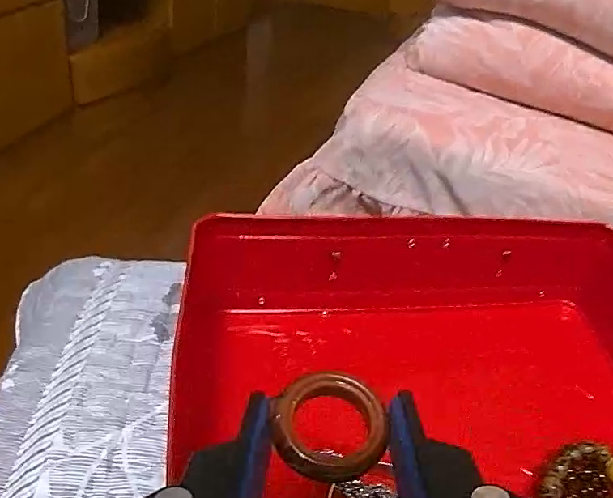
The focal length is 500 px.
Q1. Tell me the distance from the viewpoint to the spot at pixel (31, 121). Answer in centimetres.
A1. Approximately 138.4 cm.

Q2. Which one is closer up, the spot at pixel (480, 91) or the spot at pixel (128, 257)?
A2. The spot at pixel (480, 91) sits closer.

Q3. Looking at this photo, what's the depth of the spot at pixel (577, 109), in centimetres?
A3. Estimated at 70.8 cm.

